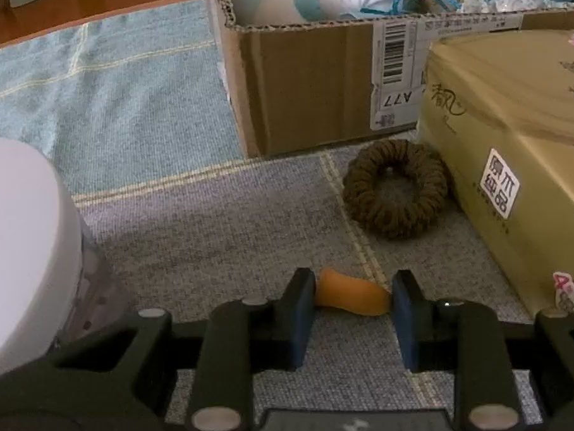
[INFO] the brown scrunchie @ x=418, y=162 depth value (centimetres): 19.7
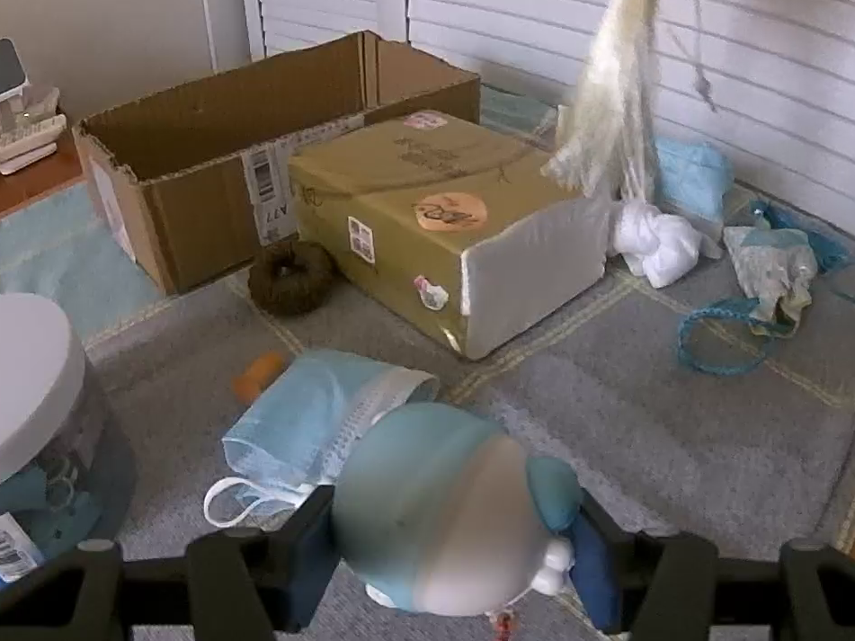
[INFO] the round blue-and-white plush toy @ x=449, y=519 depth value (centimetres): 12.4
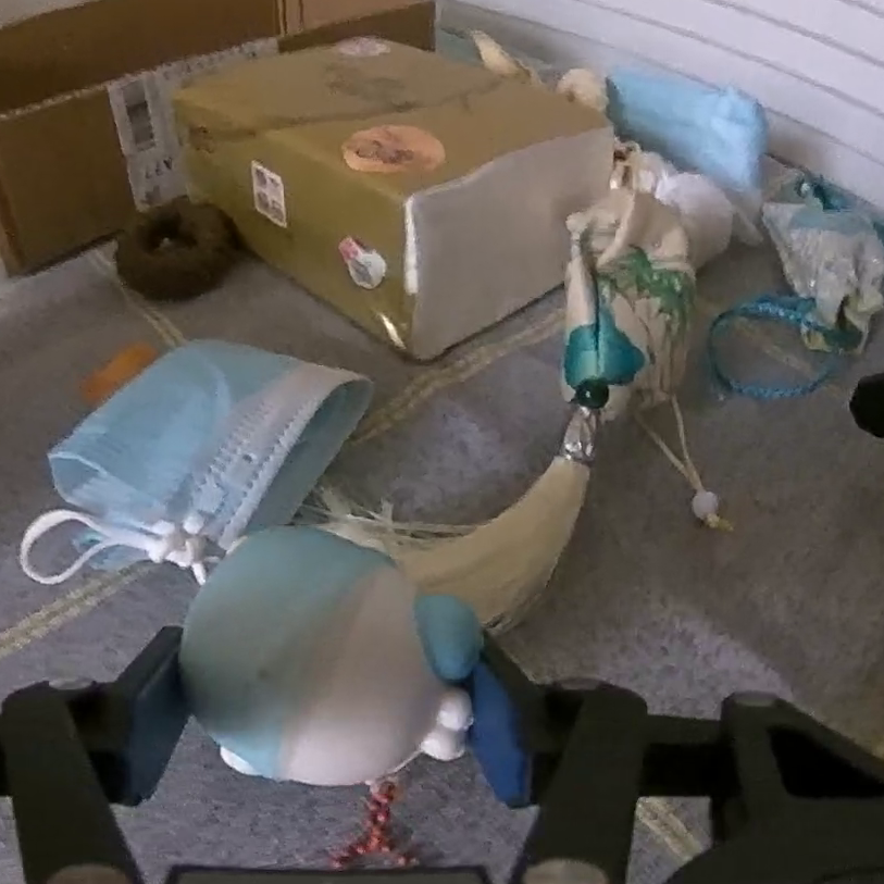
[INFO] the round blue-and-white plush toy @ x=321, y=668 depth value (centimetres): 12.5
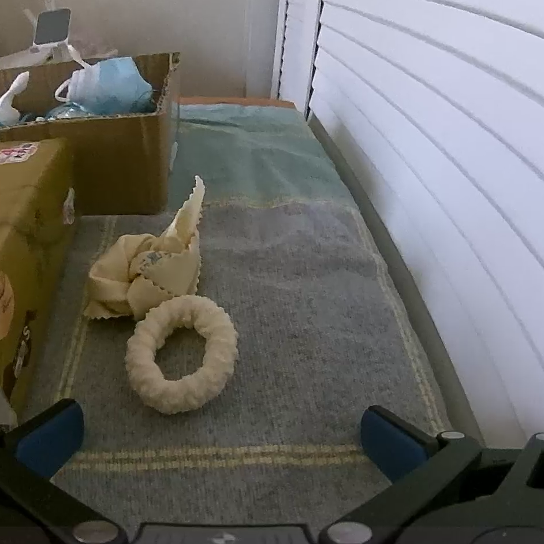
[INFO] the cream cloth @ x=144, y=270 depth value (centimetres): 16.9
